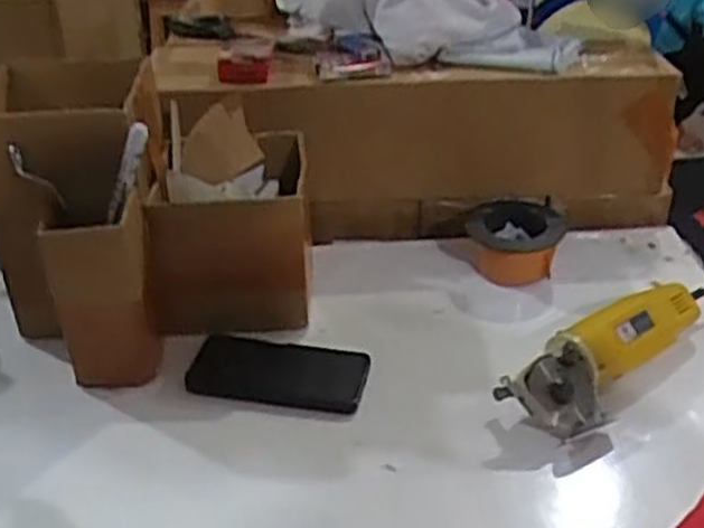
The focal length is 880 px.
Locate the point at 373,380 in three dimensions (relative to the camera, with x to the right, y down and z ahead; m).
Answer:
(0.020, 0.109, 0.825)

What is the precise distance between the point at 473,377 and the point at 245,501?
0.821ft

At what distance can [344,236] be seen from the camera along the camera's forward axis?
1.028 meters

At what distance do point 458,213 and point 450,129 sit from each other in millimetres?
106

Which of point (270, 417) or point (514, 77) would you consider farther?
point (514, 77)

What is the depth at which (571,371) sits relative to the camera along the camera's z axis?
0.778m

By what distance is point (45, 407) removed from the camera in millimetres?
824

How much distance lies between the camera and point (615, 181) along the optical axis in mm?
1039

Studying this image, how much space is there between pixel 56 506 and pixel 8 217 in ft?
0.944

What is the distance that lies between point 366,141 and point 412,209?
0.317 feet

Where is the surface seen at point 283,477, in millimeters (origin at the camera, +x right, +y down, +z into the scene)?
(-57, 179, 741)

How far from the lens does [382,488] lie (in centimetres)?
72.5

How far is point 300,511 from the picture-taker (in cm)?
71.1

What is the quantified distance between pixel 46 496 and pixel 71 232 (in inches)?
8.65

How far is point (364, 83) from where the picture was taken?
975mm

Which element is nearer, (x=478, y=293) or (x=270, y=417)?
(x=270, y=417)

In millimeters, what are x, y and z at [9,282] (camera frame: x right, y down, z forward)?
(-358, 19, 927)

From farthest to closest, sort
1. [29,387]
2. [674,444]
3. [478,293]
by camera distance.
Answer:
[478,293] → [29,387] → [674,444]

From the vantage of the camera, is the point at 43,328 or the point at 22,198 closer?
the point at 22,198

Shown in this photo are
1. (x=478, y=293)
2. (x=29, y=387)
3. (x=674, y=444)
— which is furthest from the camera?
(x=478, y=293)

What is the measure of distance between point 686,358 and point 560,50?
39.0 cm

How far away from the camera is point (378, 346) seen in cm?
88.3

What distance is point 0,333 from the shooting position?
928 mm
